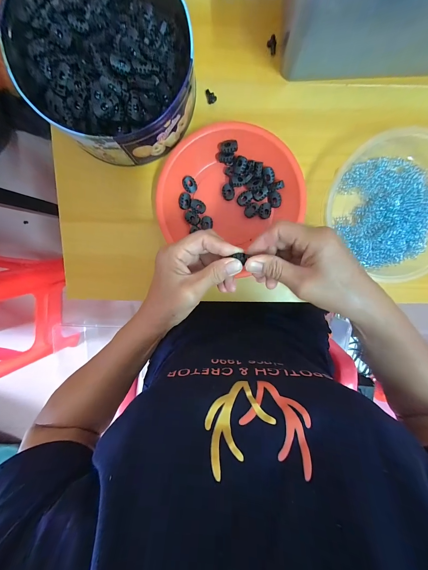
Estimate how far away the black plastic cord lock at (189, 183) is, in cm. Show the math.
Endpoints: (189, 175), (189, 193)
Physical size ≈ 2.5 cm
Size in the image = 193 − 175 = 18 px
Focal length ≈ 230 px
Depth = focal length × physical size / size in the image = 230 × 2.5 / 18 = 31.9 cm
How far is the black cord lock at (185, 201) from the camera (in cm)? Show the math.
Endpoints: (185, 192), (185, 210)
Physical size ≈ 2.5 cm
Size in the image = 210 − 192 = 18 px
Depth = focal length × physical size / size in the image = 230 × 2.5 / 18 = 31.9 cm
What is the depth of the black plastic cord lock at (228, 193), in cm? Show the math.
Endpoints: (228, 183), (228, 201)
Physical size ≈ 2.5 cm
Size in the image = 201 − 183 = 18 px
Depth = focal length × physical size / size in the image = 230 × 2.5 / 18 = 31.9 cm
